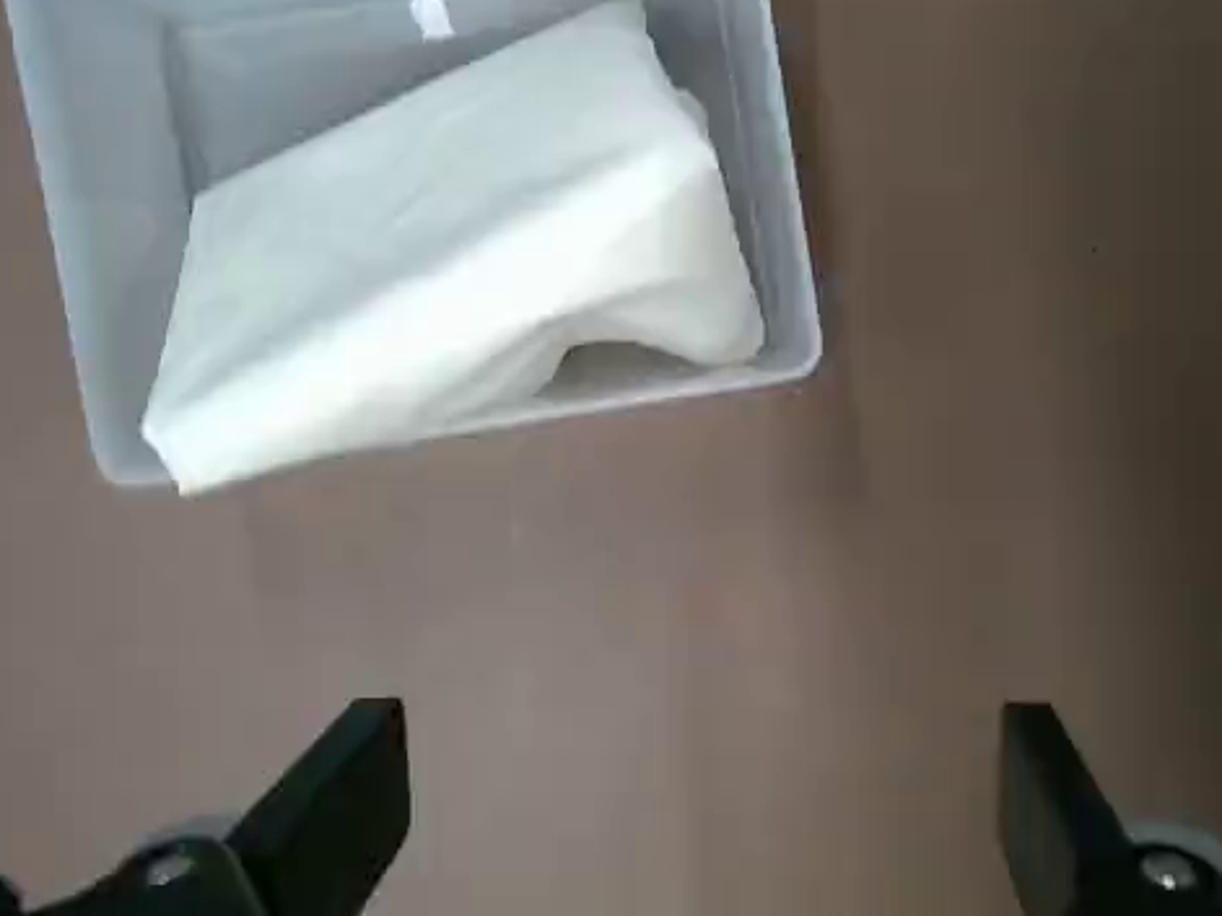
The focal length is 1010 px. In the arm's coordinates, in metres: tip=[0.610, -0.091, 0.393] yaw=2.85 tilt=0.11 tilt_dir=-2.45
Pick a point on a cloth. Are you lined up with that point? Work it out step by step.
Cloth: at (393, 278)
Going straight down, the gripper lands at: (719, 456)
Gap right in the image ~ -0.127 m
Gap up in the image ~ 0.087 m
Image right, in the arm's axes = (cos(yaw), sin(yaw)) = (cos(2.85), sin(2.85)) = (-0.958, 0.287)
Image up, in the arm's axes = (-sin(yaw), cos(yaw)) = (-0.287, -0.958)
Move = gap right * image right + gap up * image up = -0.127 * (-0.958, 0.287) + 0.087 * (-0.287, -0.958) = (0.097, -0.120) m
Target = tip + move = (0.610, -0.091) + (0.097, -0.120) = (0.707, -0.211) m
Length of the move = sqrt(0.097**2 + (-0.120)**2) = 0.154 m
Lined up (within 0.02 m)? 0.154 >= 0.02, so no
